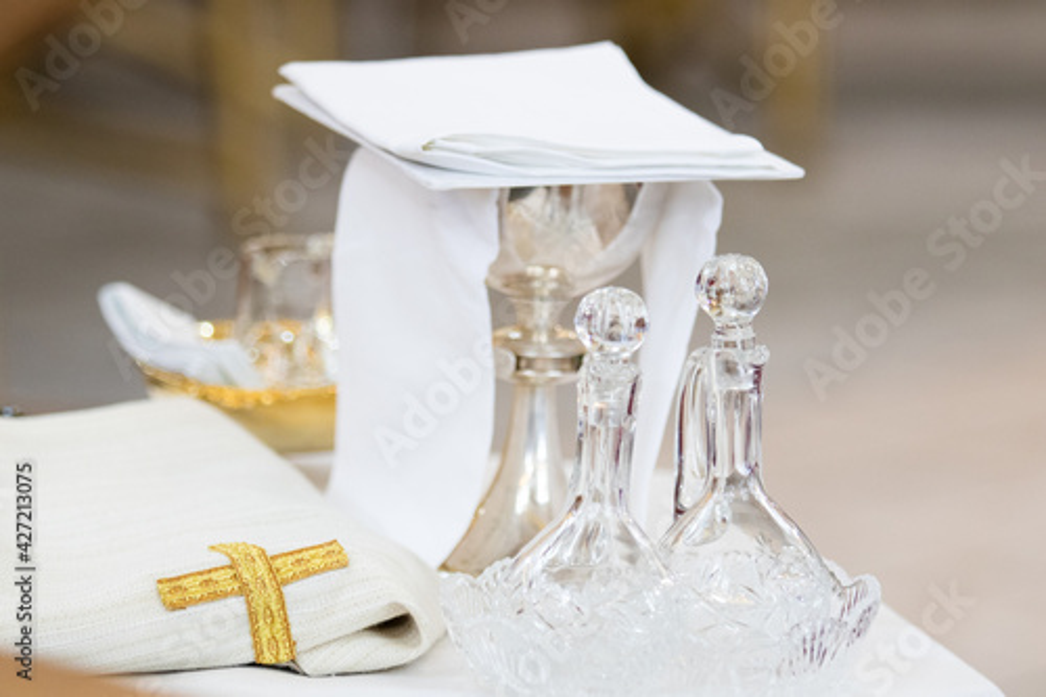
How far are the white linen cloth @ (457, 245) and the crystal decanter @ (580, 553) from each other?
Approx. 19.9cm.
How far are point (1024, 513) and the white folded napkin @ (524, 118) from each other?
Approx. 69.1cm.
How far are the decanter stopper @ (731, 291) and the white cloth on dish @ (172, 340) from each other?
Approx. 51.4cm.
